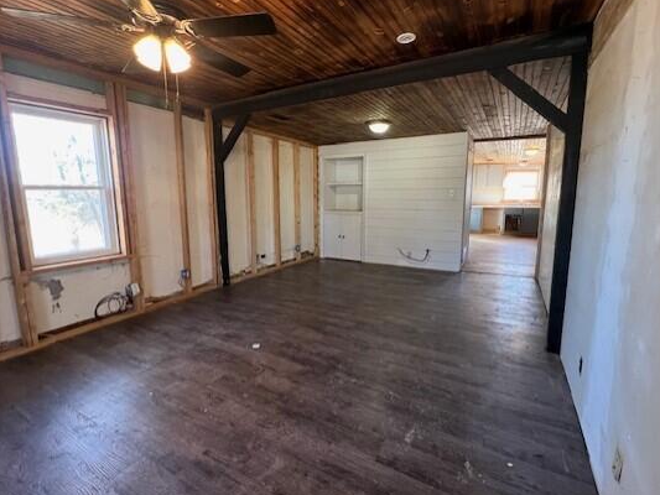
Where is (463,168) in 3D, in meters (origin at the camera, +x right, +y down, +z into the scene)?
(2.37, -1.39, 5.60)

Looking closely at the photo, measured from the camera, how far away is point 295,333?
322 cm

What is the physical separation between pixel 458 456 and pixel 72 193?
4.02m

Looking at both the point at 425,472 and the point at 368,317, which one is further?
the point at 368,317

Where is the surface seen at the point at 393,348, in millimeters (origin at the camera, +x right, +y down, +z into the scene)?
(575, 912, 2893)

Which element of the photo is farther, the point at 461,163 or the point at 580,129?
the point at 461,163

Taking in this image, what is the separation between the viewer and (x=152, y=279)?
13.2 ft

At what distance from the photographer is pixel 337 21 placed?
7.70ft

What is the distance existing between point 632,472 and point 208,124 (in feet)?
16.7

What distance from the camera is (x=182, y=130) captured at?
4210mm

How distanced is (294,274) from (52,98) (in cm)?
384

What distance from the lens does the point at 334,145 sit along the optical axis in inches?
268

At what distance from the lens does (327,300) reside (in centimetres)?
426

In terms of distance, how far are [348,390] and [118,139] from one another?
349 centimetres

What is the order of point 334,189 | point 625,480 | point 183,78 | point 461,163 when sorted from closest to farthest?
point 625,480, point 183,78, point 461,163, point 334,189

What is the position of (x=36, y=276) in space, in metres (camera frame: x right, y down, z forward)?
(-2.73, 0.27, 3.02)

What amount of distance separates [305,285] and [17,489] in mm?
3660

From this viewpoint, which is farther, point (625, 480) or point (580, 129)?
point (580, 129)

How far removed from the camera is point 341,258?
7140 mm

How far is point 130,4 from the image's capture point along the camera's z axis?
1.68 m

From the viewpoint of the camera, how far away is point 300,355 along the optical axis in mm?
2783

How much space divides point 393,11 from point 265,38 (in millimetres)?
1051

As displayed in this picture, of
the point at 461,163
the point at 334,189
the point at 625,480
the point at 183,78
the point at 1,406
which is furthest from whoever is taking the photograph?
the point at 334,189
